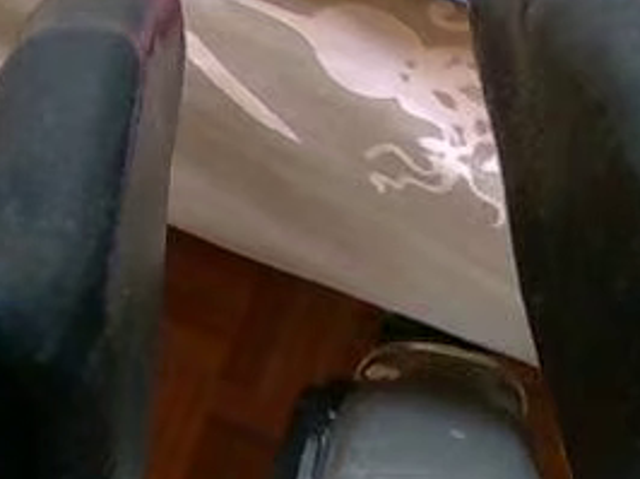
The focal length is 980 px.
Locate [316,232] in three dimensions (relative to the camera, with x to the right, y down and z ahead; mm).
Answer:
(-2, -2, 273)

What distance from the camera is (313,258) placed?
0.918 feet

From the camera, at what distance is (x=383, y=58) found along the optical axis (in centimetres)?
23.8

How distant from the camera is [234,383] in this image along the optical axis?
0.846 m

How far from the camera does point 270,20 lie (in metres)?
0.240

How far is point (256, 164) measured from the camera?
26.2 cm

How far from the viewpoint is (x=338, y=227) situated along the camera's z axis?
0.269 metres

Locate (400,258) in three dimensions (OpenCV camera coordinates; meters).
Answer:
(0.022, 0.005, 0.271)

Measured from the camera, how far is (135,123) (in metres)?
0.069

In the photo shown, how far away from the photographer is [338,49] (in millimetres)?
239

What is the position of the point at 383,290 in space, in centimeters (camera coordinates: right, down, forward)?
(1.7, 1.4, 27.9)

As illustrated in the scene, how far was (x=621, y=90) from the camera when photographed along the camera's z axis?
0.220 feet
